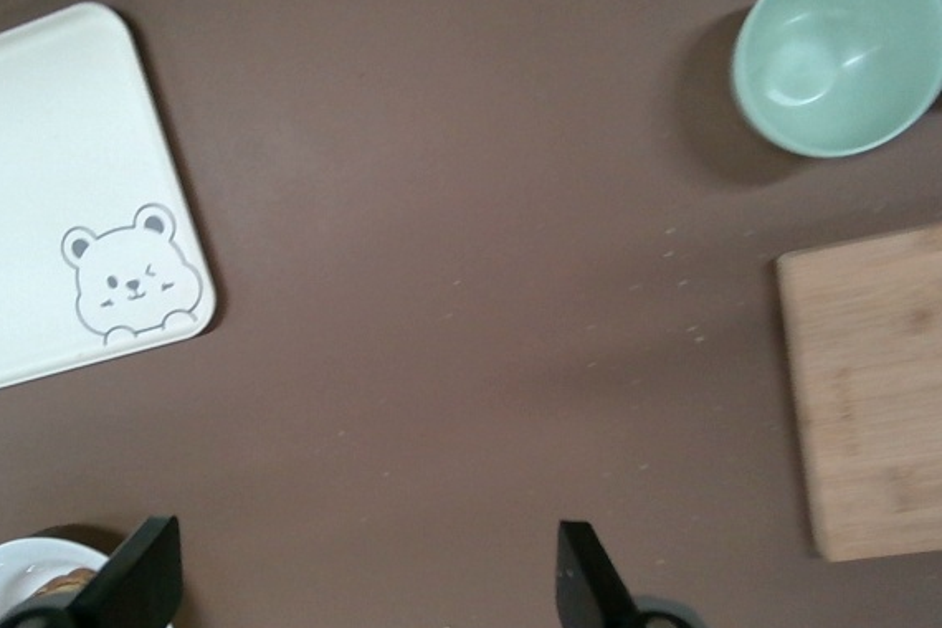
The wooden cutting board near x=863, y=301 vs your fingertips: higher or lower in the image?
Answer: higher
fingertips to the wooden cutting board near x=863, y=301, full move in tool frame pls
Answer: 32.7 centimetres right, 2.8 centimetres up and 28.4 centimetres forward
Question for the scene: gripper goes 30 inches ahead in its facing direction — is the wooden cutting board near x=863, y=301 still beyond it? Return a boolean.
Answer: false
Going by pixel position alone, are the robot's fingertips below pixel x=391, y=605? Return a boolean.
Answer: false
